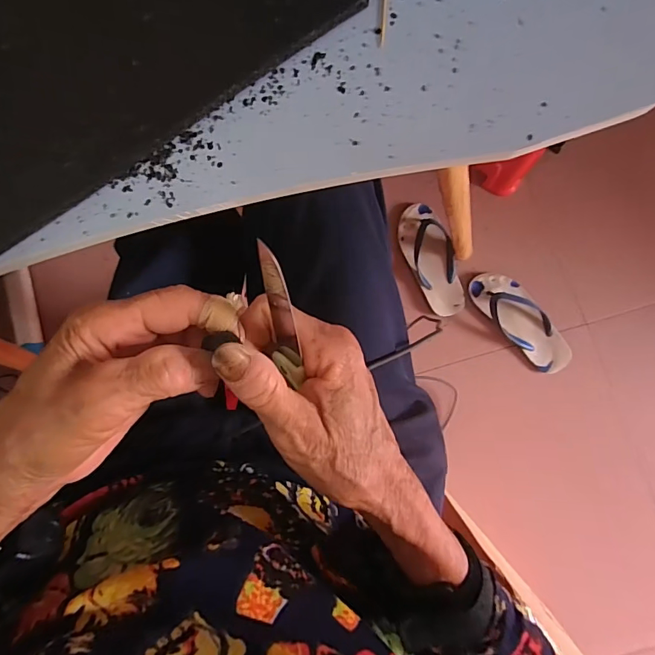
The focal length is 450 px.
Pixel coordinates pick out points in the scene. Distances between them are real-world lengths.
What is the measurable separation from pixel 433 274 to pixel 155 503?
772mm

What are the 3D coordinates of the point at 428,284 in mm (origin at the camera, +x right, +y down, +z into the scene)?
(208, -94, 946)

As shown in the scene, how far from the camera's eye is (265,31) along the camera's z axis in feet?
0.820

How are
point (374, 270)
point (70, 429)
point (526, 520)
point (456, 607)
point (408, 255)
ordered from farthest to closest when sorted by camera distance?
point (526, 520) > point (408, 255) > point (374, 270) > point (456, 607) > point (70, 429)

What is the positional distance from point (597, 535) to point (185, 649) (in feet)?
3.427

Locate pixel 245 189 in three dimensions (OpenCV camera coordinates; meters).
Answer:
(-0.050, -0.084, 0.260)

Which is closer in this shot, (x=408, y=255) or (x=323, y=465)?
(x=323, y=465)

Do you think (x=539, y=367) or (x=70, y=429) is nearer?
(x=70, y=429)

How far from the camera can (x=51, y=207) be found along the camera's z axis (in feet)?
0.850

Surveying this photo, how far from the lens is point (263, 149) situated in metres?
0.260

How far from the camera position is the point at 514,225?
3.362 ft

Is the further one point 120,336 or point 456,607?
point 456,607

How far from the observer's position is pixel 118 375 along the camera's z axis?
0.181m

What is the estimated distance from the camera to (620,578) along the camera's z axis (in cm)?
100.4

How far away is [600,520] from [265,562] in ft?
3.287

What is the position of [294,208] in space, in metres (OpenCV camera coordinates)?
(-0.030, -0.107, 0.389)

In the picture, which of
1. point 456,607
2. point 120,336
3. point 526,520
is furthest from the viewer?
point 526,520

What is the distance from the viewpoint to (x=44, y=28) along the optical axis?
25.7cm

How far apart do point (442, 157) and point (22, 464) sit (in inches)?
10.10

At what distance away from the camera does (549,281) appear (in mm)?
1008

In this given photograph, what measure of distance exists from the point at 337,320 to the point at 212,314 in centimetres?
19.0

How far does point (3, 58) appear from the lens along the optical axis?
0.255 m

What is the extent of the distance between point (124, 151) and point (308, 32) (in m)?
0.133
